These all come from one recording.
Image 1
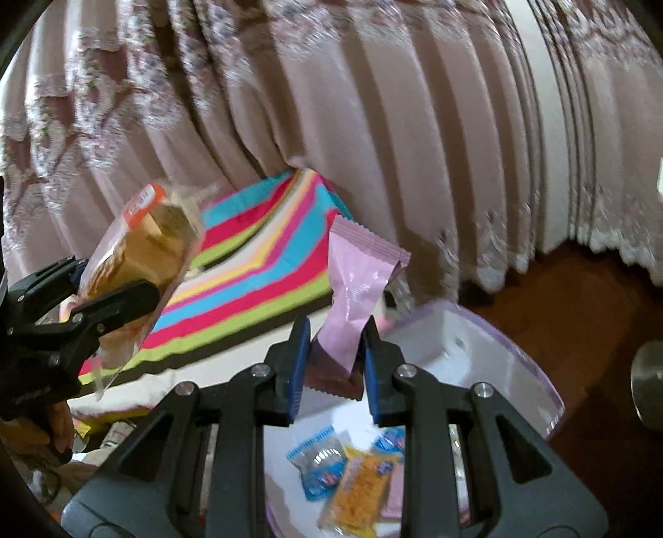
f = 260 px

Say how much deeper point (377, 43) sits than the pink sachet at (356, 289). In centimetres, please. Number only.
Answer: 39.2
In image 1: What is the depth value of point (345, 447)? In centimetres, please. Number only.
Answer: 27.6
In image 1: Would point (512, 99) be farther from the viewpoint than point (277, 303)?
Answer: yes
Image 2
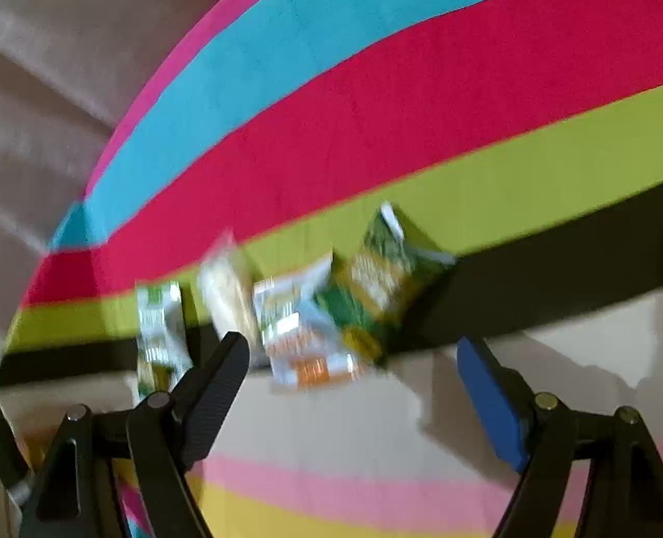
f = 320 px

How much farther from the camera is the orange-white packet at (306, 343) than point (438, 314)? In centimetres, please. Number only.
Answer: 2.4
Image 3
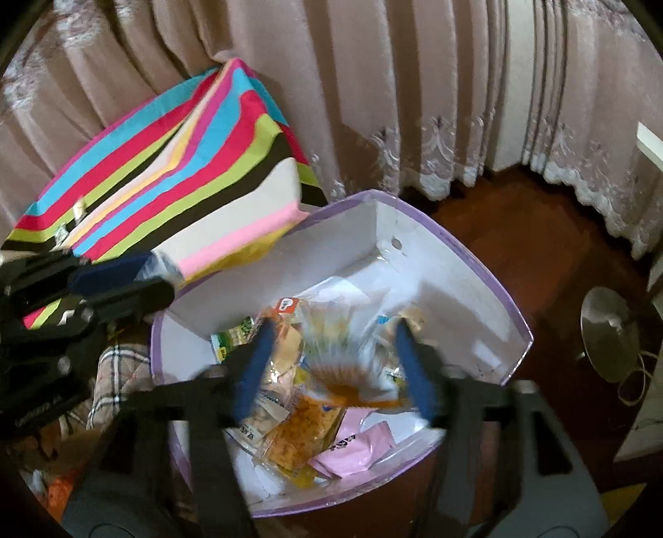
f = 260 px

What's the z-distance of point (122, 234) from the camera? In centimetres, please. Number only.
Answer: 29.0
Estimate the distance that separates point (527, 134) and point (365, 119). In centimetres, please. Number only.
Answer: 78.7
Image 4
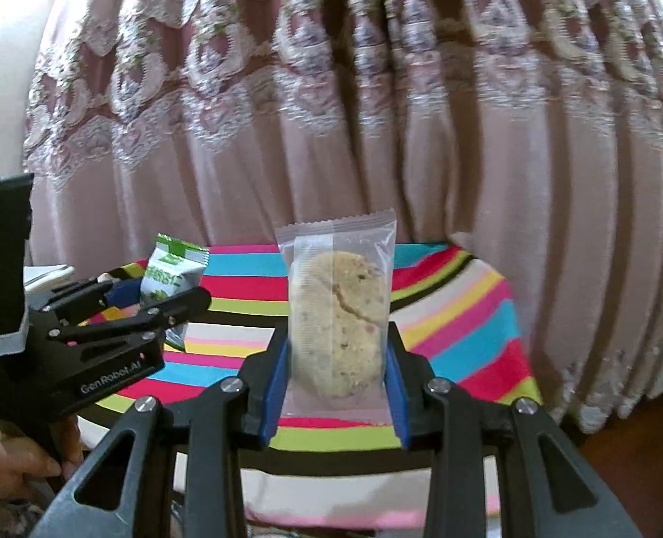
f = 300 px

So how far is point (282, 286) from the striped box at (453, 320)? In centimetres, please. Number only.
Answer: 42.3
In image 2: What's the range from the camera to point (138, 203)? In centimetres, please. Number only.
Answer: 23.4
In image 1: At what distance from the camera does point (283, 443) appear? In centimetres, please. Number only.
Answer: 29.6
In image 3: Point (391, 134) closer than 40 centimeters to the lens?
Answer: no
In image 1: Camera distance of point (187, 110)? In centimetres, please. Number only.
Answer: 54.1
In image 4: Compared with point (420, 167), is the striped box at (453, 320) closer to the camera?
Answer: yes
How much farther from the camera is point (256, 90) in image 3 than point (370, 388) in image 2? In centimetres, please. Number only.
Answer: 18.5
